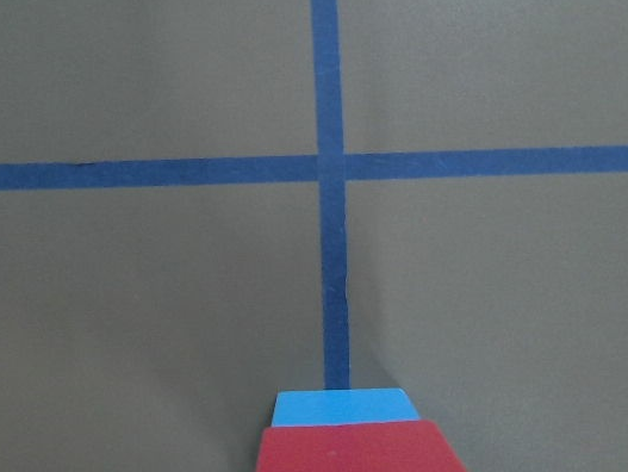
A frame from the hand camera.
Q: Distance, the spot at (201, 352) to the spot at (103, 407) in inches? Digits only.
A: 1.7
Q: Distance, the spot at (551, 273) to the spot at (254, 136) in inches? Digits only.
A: 4.9
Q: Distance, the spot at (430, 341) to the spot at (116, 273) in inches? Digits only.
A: 4.9
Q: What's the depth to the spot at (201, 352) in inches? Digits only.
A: 8.4
